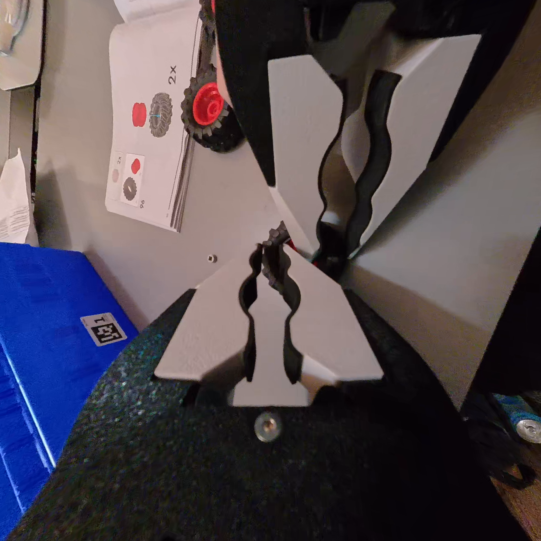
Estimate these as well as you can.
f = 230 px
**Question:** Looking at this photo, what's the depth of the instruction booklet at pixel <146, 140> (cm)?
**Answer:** 23 cm, roughly.

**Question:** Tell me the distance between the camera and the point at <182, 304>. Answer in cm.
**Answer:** 9 cm or so.

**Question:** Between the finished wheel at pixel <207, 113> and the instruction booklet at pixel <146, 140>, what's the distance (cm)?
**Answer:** It comes to 9 cm.

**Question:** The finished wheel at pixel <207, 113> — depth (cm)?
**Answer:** About 18 cm.

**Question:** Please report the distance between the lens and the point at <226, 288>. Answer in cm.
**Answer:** Roughly 10 cm.

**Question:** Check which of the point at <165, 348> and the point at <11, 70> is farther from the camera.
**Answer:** The point at <11, 70>, I'd say.

